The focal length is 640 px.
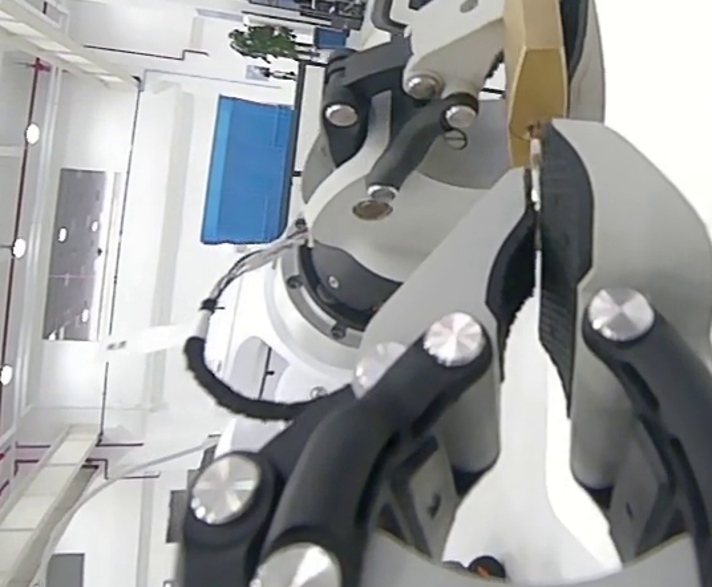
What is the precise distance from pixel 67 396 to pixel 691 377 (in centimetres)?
680.8

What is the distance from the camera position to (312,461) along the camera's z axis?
3.14 inches

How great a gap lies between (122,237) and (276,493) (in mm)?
6396

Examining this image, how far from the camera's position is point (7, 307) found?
20.091 ft

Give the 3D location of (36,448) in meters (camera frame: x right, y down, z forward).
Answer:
(-2.675, 1.281, 6.317)

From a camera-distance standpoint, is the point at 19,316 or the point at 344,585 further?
the point at 19,316

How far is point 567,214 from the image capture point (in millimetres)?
104

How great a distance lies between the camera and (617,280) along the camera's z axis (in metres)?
0.090

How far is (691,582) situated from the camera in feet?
0.204

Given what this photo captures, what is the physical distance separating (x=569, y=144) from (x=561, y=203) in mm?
11

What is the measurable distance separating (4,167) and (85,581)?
3.424 meters

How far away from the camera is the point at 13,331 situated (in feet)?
20.249

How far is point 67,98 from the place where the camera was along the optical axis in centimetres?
606.1

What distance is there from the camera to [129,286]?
20.120 ft

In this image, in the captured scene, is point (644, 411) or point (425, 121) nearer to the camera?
point (644, 411)

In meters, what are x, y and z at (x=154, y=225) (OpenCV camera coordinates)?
(-1.755, -0.628, 6.110)

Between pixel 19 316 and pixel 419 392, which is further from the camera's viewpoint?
pixel 19 316

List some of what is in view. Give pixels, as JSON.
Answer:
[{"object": "key", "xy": [537, 152]}]
